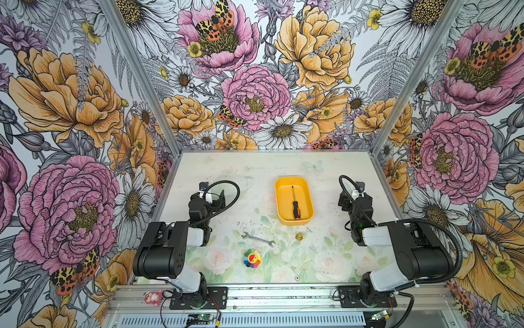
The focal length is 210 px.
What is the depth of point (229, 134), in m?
1.195
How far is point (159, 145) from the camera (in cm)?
108.9
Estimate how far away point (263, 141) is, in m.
1.234
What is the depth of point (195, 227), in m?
0.747
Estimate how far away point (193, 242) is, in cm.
62.6
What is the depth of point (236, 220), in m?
0.957
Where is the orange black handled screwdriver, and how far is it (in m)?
(297, 213), 0.947 m
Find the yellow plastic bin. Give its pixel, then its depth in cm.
(303, 192), 105.6 cm
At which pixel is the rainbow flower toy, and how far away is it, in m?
(252, 256), 0.836 m
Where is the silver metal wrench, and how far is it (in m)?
(247, 236), 0.903 m
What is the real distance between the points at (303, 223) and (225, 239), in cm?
35.6
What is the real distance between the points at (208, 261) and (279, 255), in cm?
28.8
